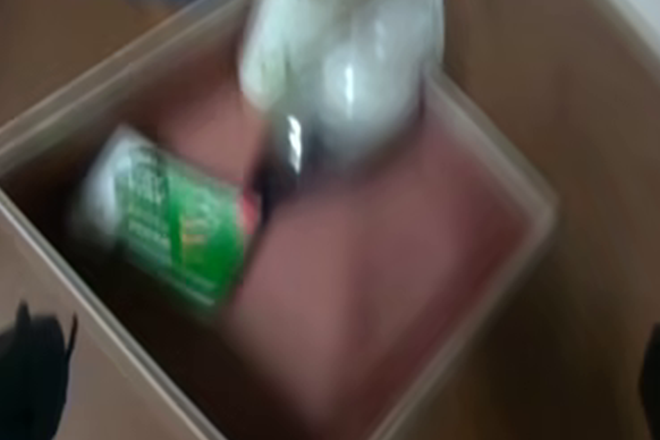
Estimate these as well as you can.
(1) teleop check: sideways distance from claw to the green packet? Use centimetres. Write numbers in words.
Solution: Left: ten centimetres
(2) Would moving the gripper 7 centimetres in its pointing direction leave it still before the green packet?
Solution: Yes
